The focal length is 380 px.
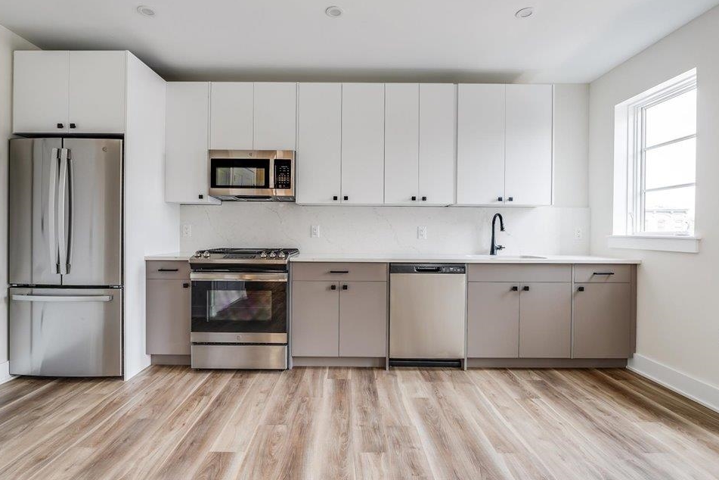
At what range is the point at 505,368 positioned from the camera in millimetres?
3186

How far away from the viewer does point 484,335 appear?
312cm

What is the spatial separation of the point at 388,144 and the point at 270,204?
1.25 meters

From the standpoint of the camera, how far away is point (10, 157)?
8.72ft

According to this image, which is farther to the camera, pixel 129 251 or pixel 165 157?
pixel 165 157

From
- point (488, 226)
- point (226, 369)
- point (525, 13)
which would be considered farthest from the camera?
point (488, 226)

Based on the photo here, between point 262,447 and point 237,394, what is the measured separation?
0.72m

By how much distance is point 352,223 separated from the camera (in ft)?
12.1

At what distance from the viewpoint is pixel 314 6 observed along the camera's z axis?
240 centimetres

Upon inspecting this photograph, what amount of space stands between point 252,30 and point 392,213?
76.0 inches

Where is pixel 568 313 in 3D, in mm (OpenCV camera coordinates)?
(1683, 589, 3141)

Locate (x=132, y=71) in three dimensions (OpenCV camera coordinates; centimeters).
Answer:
(-170, -126, 280)

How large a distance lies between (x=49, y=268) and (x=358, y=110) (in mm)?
2668

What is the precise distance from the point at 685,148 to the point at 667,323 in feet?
4.22

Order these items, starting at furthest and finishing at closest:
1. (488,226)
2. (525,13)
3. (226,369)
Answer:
(488,226)
(226,369)
(525,13)

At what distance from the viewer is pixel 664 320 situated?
9.51ft

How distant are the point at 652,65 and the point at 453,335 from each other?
2.60 metres

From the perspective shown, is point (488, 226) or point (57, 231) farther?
point (488, 226)

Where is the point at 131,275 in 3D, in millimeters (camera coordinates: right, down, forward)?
(-1705, 261, 2798)

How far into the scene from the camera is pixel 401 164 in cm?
337

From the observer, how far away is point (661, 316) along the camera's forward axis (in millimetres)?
2920

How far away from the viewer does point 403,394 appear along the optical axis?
2.63 m
